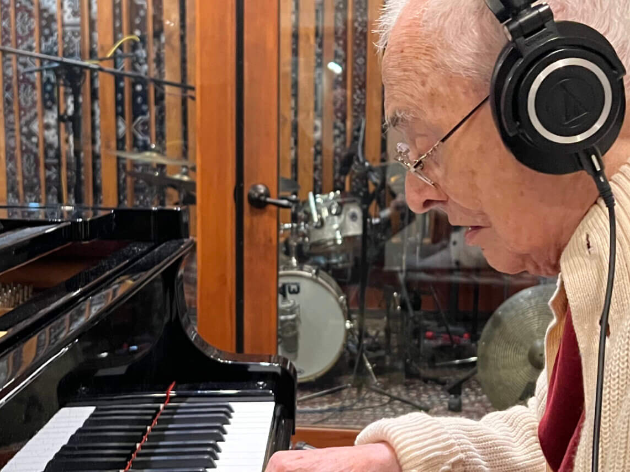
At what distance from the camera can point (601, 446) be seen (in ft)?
2.88

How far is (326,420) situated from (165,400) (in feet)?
6.35

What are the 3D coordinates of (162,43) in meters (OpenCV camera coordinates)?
(-0.58, -0.73, 3.44)

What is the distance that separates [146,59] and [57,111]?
0.42 metres

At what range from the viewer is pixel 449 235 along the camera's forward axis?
11.7ft

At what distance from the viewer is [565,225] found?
38.6 inches

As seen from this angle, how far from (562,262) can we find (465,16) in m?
0.27

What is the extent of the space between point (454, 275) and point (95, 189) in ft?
4.80

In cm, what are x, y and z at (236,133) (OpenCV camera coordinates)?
(-29, -38, 338)

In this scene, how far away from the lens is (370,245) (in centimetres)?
354

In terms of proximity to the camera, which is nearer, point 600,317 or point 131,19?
point 600,317

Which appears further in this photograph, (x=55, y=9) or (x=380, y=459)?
(x=55, y=9)

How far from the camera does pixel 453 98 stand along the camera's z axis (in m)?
0.95

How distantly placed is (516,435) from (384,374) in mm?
2228

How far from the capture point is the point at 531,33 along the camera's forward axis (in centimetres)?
85

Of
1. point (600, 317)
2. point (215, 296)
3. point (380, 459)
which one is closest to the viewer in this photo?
point (600, 317)

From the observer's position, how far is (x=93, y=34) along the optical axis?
350 centimetres

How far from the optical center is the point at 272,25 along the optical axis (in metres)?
3.34

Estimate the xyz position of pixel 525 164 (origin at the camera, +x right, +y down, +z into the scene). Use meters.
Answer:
(0.21, -0.07, 0.92)

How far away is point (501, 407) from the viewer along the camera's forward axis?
3.33 metres

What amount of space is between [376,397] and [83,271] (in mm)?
2119

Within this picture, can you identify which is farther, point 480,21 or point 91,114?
point 91,114

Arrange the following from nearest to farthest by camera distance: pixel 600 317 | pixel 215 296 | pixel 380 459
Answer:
pixel 600 317 → pixel 380 459 → pixel 215 296
